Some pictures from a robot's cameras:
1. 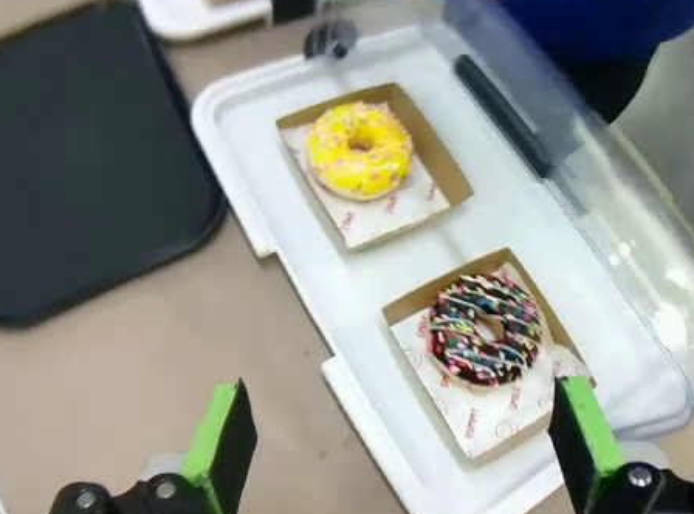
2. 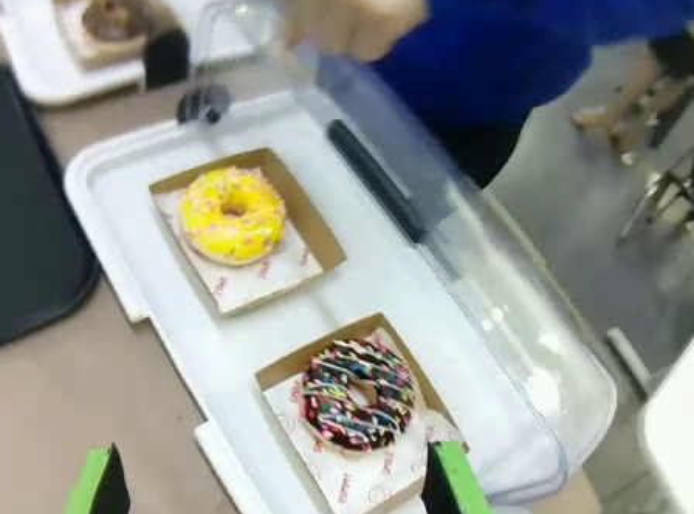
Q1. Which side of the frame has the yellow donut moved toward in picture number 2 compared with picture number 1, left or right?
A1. left

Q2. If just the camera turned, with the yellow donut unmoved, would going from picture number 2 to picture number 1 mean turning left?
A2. yes

